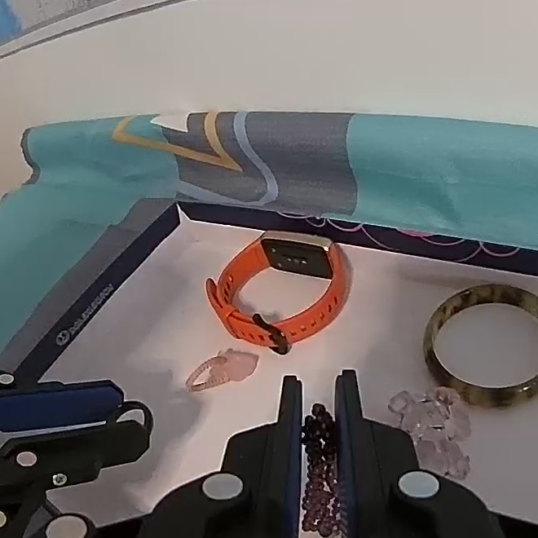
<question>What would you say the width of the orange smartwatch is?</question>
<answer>Around 0.067 m.</answer>
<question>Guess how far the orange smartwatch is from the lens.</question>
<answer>Around 0.258 m.</answer>
